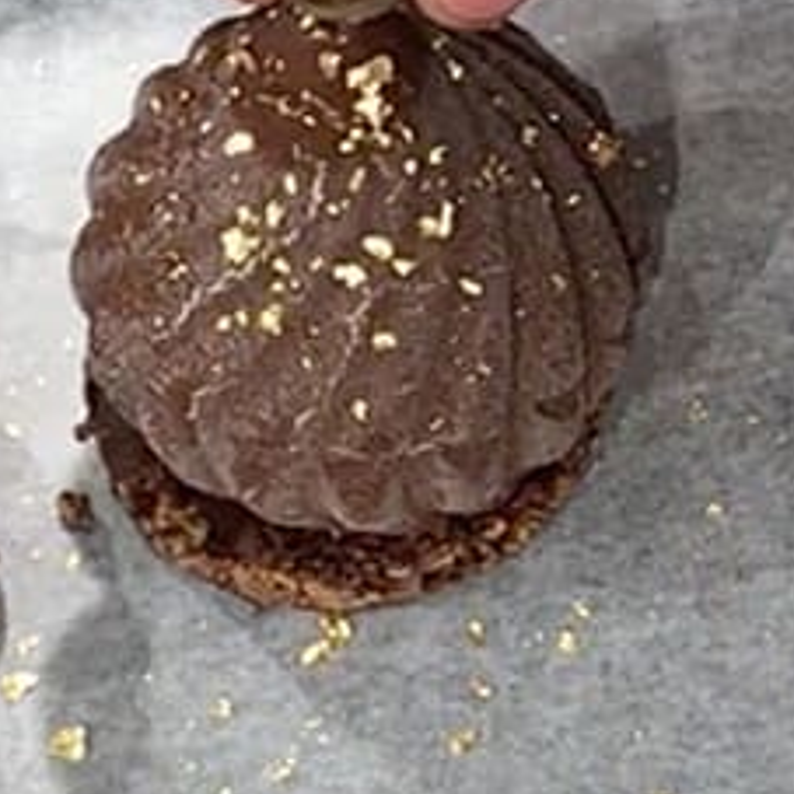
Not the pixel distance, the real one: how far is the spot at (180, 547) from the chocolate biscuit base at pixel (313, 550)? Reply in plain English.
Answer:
About 1.4 centimeters, straight-line.
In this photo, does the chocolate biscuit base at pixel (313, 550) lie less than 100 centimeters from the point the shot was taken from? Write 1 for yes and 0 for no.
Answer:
1
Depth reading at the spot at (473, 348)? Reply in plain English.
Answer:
It's about 53.5 centimeters away.
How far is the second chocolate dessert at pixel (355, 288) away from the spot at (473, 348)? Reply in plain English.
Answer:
My estimate is 1.4 centimeters.
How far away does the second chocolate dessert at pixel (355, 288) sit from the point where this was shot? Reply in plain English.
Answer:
Around 53.1 centimeters.
